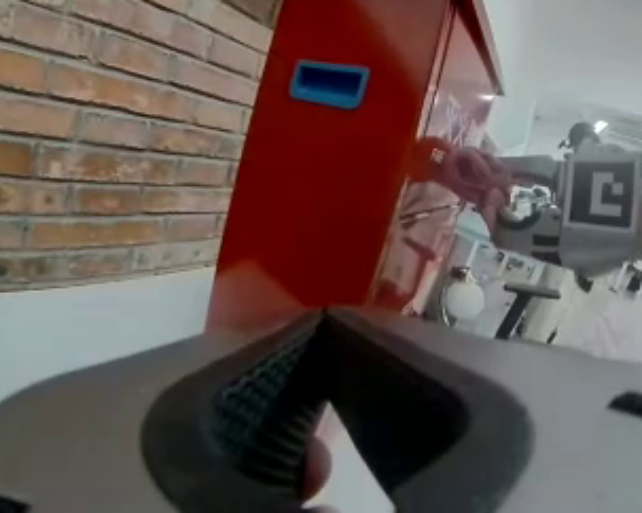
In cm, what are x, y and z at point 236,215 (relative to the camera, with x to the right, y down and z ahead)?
(-9.0, -4.1, 33.6)

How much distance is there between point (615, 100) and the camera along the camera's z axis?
2.14m

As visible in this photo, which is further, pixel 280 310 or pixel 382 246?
pixel 280 310

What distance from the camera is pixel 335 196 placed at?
0.27 meters

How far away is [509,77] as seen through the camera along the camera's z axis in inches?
76.88

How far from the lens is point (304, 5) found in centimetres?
24.3

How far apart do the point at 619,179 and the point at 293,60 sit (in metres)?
0.28

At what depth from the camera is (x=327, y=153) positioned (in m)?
0.26

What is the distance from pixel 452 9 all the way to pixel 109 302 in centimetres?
62.4

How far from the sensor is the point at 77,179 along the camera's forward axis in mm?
410

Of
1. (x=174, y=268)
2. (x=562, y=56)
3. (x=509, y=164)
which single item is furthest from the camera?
(x=562, y=56)

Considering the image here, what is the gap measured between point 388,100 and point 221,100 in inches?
16.90

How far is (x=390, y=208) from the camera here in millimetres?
243

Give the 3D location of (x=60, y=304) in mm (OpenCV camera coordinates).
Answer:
(-406, 102, 446)

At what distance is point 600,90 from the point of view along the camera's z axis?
217.7 cm

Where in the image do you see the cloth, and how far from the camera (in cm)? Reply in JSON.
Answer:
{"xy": [471, 172], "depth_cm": 30.2}

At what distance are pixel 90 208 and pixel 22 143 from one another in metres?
0.15

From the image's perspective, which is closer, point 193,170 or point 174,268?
point 193,170
